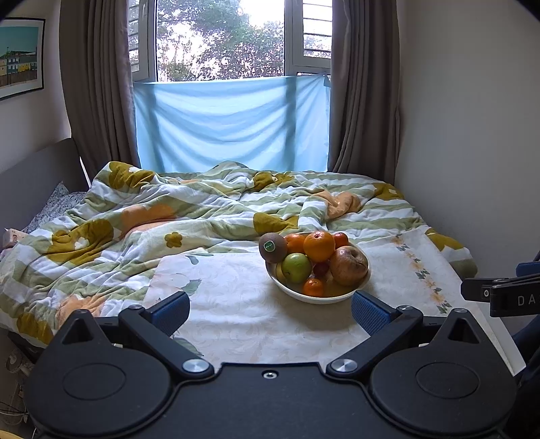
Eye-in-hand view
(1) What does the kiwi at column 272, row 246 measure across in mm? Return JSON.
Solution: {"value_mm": 49}
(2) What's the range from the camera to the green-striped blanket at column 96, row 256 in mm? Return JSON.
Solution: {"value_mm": 795}
